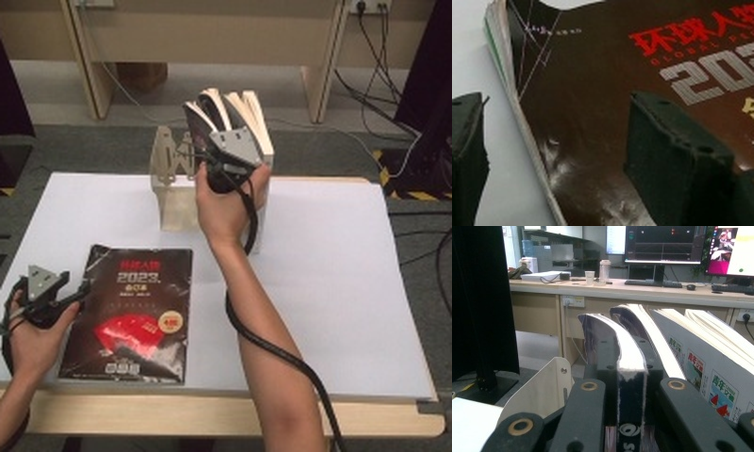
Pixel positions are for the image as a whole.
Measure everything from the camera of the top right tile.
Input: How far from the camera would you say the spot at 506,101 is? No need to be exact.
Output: Close to 0.16 m.
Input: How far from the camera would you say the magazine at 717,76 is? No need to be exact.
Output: Close to 0.17 m.
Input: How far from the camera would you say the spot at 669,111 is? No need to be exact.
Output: Close to 0.09 m.
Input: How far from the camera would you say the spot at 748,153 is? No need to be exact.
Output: Close to 0.15 m.
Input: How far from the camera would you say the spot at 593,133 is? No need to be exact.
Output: Close to 0.14 m.
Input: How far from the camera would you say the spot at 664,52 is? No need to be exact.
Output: Close to 0.18 m.
